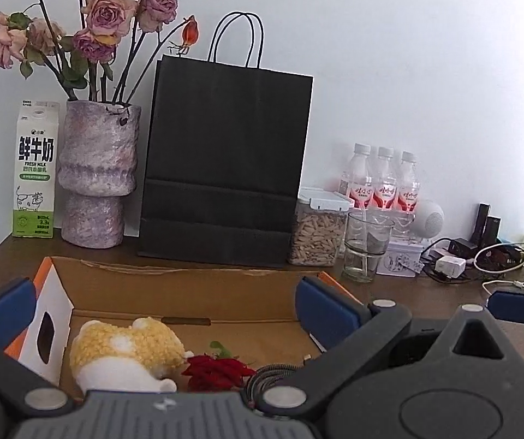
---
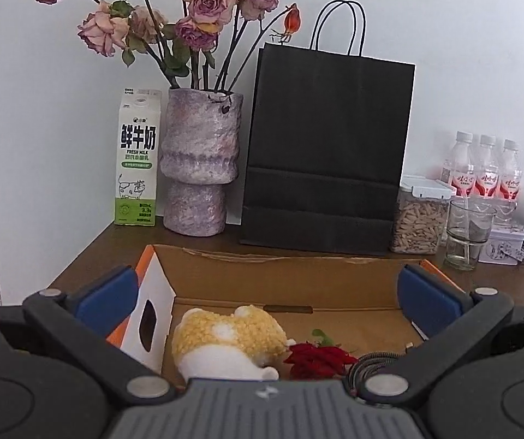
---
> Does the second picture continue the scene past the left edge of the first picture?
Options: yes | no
yes
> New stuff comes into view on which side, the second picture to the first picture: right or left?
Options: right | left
right
